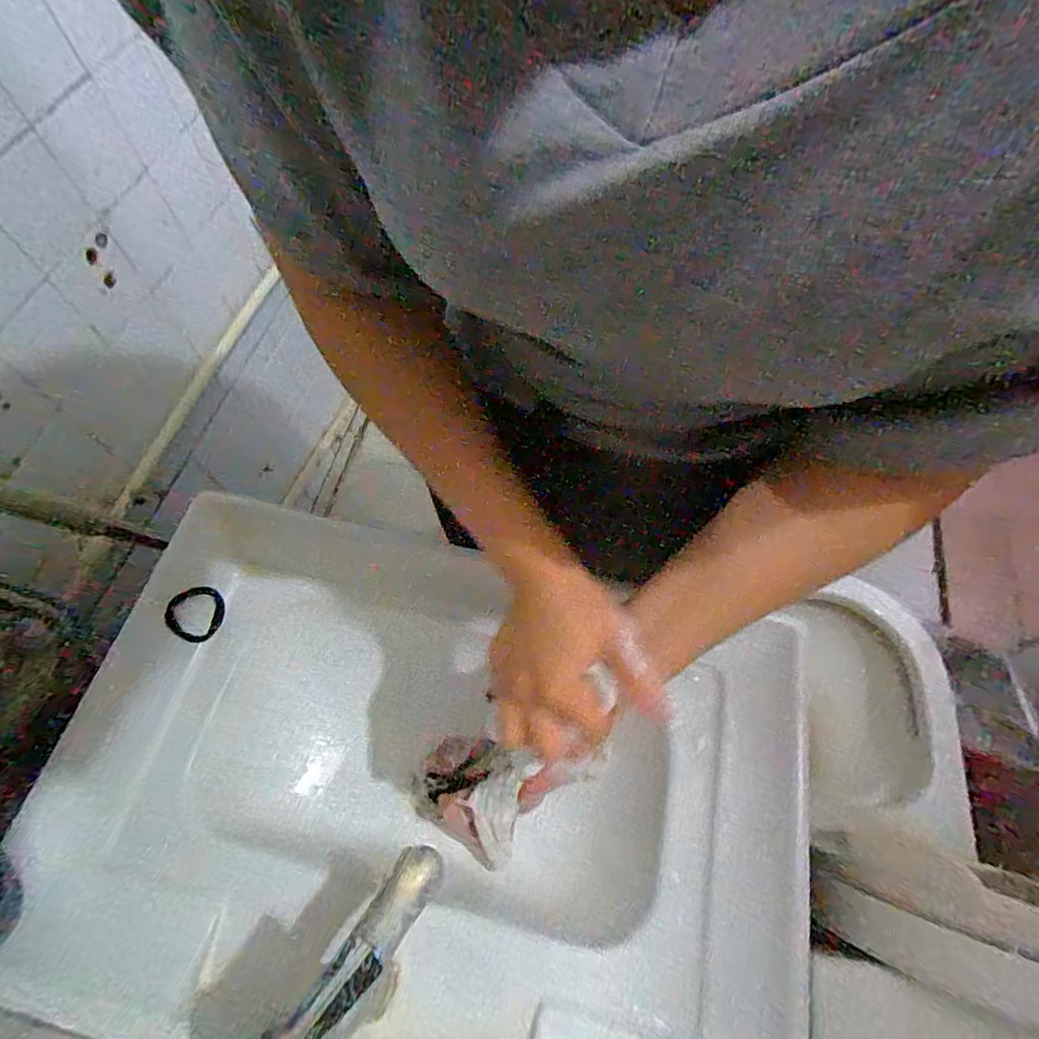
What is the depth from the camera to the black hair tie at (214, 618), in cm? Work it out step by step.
Edge pixels: (163, 614), (225, 614)
Actual size across the view: about 5.8 cm
Size in pixels = 225 - 163 = 62 px
Focal length: about 560 px
Distance = focal length * actual size / size in pixels = 560 * 5.8 / 62 = 52.4 cm
